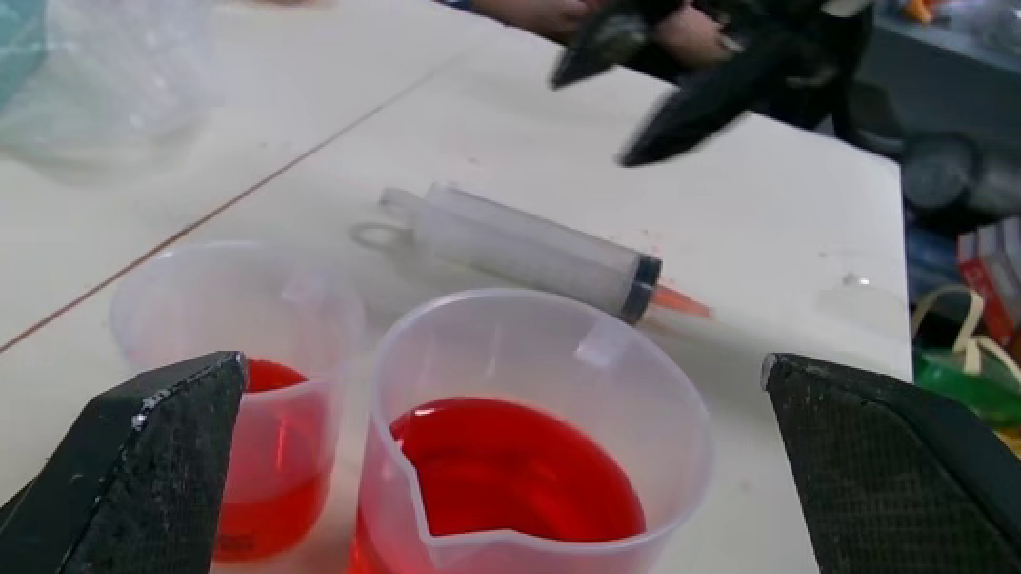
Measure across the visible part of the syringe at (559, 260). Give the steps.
Real size ≈ 19.8 cm
Opposite edges: (381, 200), (709, 311)
Apparent size = √((709 − 381)² + (311 − 200)²) = 346 px
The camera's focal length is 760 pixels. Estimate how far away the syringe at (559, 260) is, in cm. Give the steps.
Depth = focal length × real size ÷ apparent size = 760 × 19.8 ÷ 346 = 43.5 cm
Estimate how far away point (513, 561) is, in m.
0.169
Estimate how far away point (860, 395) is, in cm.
7.9
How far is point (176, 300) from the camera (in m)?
0.248
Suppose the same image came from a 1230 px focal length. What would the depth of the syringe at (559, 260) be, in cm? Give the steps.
Depth = focal length × real size ÷ apparent size = 1230 × 19.8 ÷ 346 = 70.4 cm
